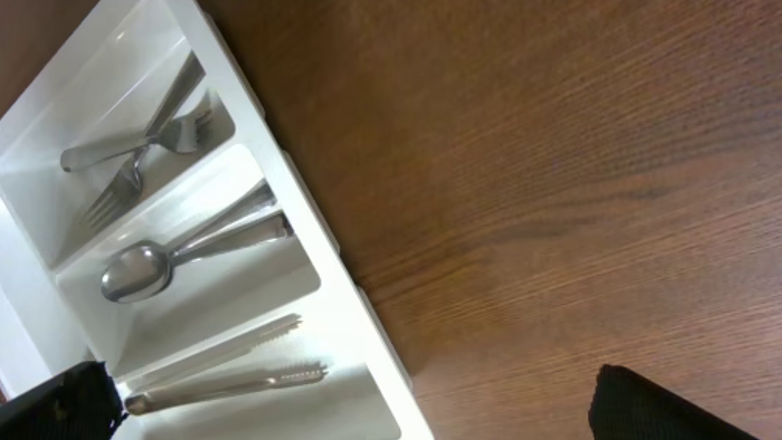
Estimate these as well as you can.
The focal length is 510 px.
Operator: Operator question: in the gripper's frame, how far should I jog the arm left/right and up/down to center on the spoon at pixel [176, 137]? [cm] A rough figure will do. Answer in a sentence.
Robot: The alignment correction needed for the spoon at pixel [176, 137] in the gripper's frame is 12 centimetres to the left and 3 centimetres down.
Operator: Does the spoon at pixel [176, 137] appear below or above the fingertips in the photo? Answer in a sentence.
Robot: In the photo, the spoon at pixel [176, 137] is above the fingertips.
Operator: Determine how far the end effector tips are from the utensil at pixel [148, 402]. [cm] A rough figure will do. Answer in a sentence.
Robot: From the fingertips, the distance to the utensil at pixel [148, 402] comes to 43 centimetres.
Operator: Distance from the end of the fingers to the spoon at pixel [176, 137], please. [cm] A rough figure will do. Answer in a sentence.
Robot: The distance from the fingertips to the spoon at pixel [176, 137] is 30 centimetres.
